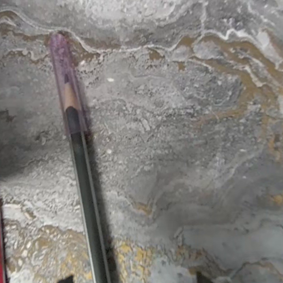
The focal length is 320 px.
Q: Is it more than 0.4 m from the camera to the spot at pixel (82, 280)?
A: No
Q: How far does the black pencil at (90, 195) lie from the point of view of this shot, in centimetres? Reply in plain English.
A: Seen from the camera, the black pencil at (90, 195) lies at a depth of 14.2 cm.
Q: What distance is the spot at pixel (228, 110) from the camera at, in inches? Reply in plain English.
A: In this image, the depth of the spot at pixel (228, 110) is roughly 5.0 in.
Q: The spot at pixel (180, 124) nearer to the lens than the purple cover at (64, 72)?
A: Yes
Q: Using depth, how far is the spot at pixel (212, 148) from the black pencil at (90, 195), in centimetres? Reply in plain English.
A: From the spot at pixel (212, 148) to the black pencil at (90, 195) it is 5.7 cm.
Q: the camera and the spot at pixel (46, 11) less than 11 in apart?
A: Yes
